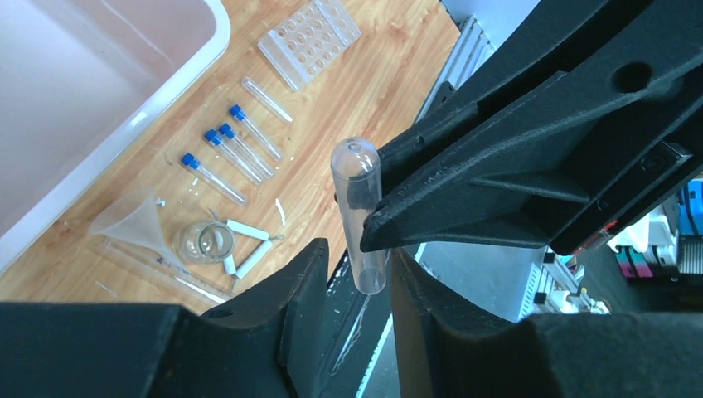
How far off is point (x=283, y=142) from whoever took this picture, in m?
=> 0.462 m
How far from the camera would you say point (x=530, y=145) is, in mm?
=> 104 mm
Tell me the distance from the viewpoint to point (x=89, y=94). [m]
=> 0.335 m
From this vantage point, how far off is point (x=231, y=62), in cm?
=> 42.8 cm
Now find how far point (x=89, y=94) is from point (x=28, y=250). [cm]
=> 14.9 cm
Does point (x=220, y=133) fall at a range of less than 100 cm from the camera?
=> yes
